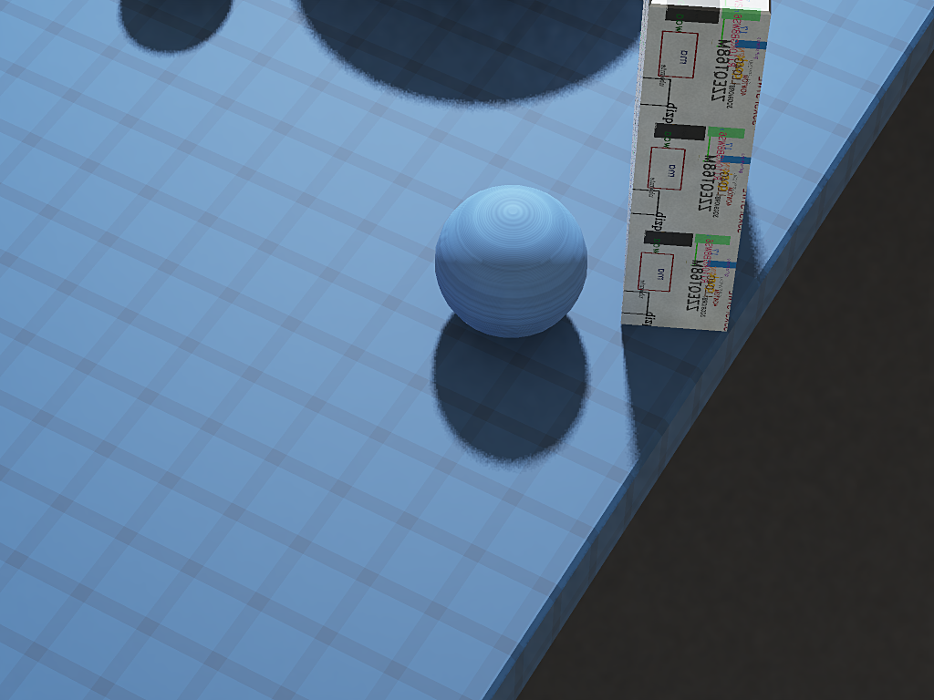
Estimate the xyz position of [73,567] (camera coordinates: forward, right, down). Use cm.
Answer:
(88.9, -12.9, 7.1)

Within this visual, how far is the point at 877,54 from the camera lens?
103.6 centimetres

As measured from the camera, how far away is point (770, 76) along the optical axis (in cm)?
102.8

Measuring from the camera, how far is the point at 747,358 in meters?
1.798

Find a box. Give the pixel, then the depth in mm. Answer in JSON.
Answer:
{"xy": [691, 159], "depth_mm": 882}

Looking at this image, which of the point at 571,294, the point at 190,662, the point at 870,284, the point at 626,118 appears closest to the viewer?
the point at 190,662

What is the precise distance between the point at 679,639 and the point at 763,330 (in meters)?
0.252

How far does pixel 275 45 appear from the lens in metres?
1.036

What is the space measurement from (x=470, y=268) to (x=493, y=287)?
10 millimetres

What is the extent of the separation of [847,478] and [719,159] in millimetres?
886

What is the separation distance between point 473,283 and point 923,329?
95.0 centimetres

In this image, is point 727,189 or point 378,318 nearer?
point 727,189

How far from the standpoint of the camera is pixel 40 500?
905mm

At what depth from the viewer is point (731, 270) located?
925 mm

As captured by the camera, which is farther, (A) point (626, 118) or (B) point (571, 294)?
(A) point (626, 118)

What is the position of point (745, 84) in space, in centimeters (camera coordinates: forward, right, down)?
(85.2, 8.8, -8.4)

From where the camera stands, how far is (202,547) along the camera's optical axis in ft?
2.934

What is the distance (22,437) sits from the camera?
3.022 feet
